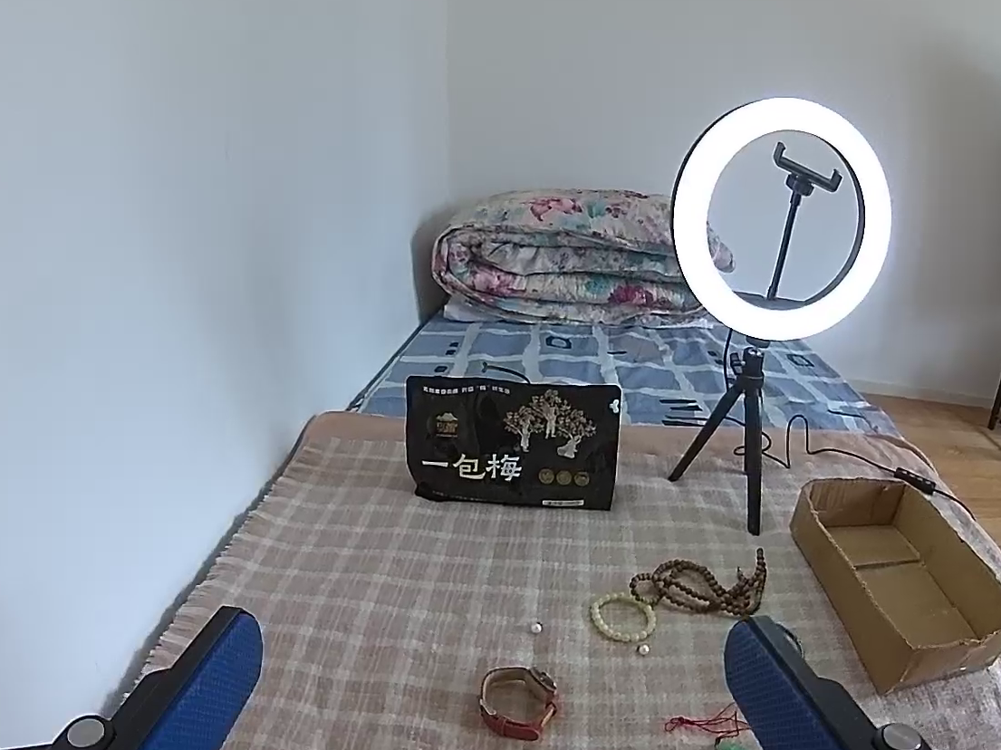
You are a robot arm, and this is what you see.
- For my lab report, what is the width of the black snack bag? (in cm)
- 13.8 cm
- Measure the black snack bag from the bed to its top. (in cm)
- 12.7 cm
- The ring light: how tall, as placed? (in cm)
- 44.3 cm
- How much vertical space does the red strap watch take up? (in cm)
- 1.5 cm
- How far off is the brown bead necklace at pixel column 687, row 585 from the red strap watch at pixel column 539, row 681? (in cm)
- 19.4 cm
